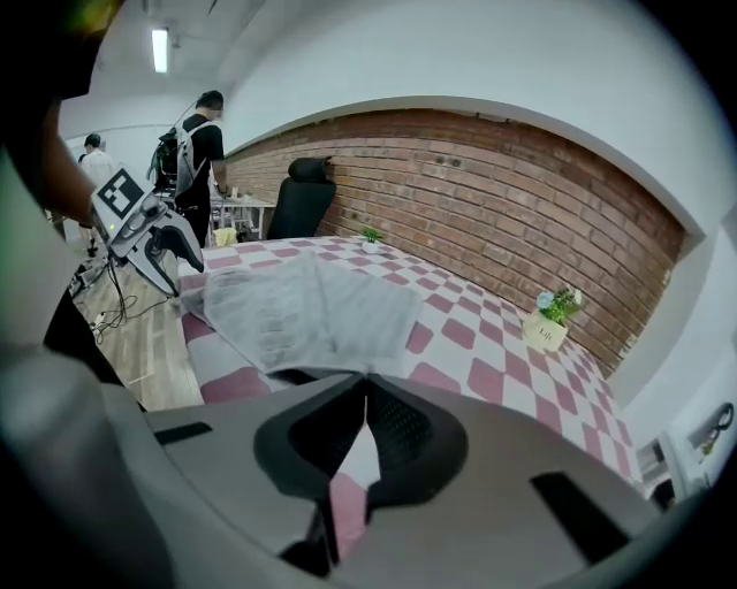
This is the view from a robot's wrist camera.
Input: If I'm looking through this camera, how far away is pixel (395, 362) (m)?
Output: Maybe 0.229 metres.
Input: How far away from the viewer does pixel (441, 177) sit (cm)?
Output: 63.3 centimetres.
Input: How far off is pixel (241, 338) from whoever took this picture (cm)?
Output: The depth is 19.4 centimetres.
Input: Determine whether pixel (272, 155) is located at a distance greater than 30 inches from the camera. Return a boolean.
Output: True
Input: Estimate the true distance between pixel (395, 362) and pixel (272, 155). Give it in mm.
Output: About 2082 millimetres, straight-line.
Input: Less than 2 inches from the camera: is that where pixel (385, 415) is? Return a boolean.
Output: False
